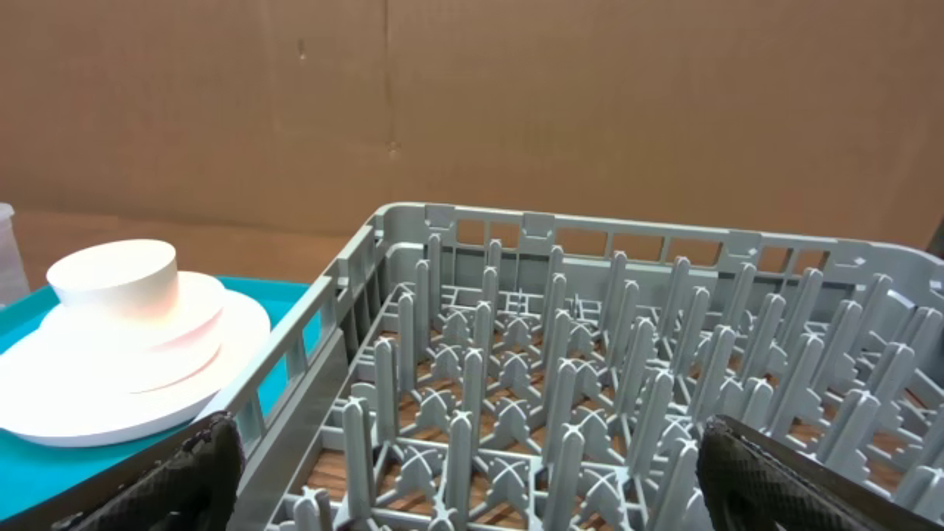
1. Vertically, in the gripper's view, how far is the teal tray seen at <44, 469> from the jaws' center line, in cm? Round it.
down: 17
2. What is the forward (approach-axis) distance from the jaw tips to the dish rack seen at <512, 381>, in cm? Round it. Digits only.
22
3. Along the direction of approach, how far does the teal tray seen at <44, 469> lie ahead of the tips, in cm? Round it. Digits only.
14
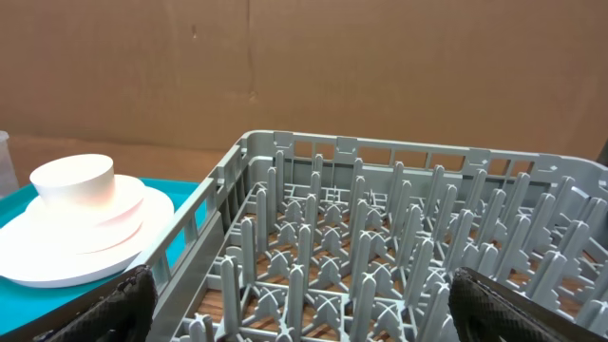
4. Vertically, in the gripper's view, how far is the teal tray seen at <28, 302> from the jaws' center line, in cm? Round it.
down: 16
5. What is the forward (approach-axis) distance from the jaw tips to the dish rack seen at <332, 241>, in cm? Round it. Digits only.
22
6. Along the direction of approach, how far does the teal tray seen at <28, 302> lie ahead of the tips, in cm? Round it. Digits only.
14
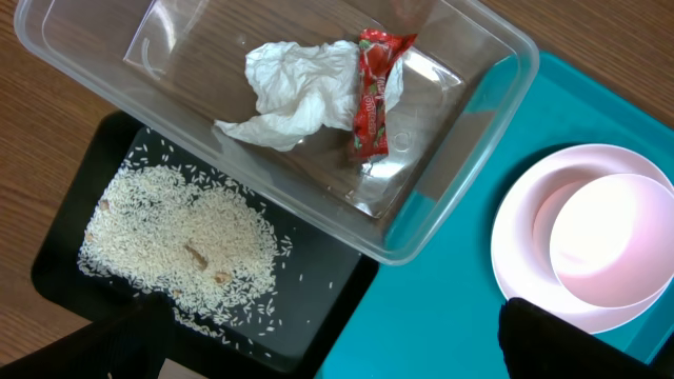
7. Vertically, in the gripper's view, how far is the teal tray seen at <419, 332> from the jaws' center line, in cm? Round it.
down: 22
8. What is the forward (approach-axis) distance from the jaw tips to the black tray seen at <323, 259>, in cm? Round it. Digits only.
21
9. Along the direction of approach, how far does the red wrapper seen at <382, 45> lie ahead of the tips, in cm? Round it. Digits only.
25
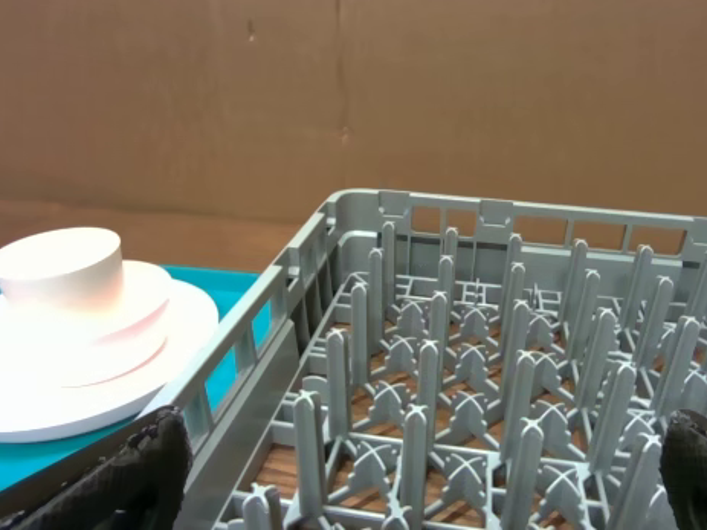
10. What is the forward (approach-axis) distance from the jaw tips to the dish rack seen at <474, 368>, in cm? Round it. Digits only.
22
